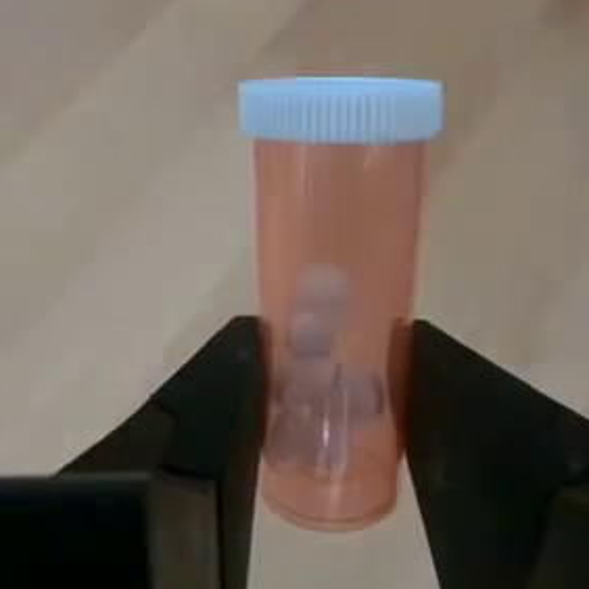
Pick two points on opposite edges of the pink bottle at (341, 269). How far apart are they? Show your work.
Physical span ≈ 6.3 cm
Edges: (341, 78), (341, 529)
Span in the image = 529 − 78 = 451 px
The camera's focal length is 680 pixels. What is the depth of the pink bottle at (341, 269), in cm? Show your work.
Depth = focal length × physical span ÷ span in the image = 680 × 6.3 ÷ 451 = 9.5 cm
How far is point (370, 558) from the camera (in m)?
0.265
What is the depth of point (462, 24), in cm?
31.9
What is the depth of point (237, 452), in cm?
7.4
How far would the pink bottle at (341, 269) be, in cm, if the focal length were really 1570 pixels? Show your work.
Depth = focal length × physical span ÷ span in the image = 1570 × 6.3 ÷ 451 = 21.9 cm
